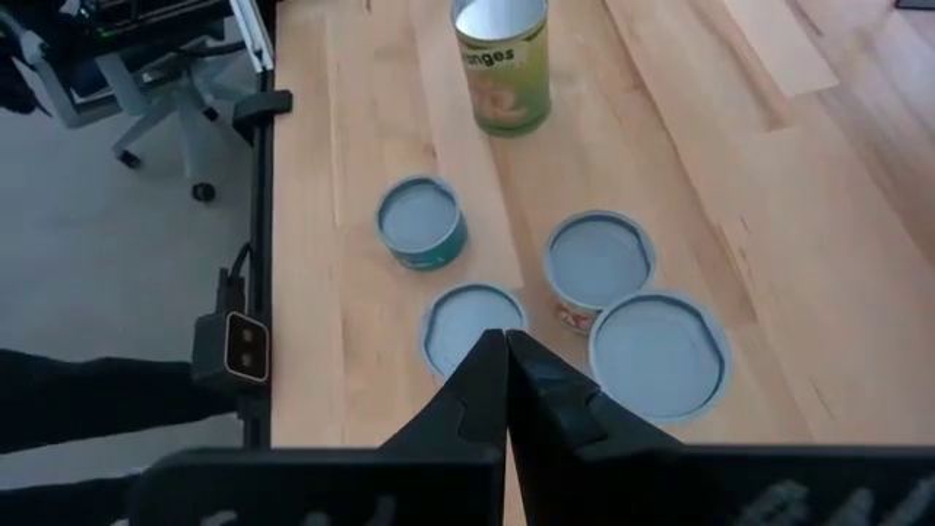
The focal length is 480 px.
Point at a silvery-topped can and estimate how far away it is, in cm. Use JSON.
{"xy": [501, 31], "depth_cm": 31.4}
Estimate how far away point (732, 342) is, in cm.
29.9
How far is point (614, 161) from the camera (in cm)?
37.0
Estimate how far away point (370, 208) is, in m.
0.393
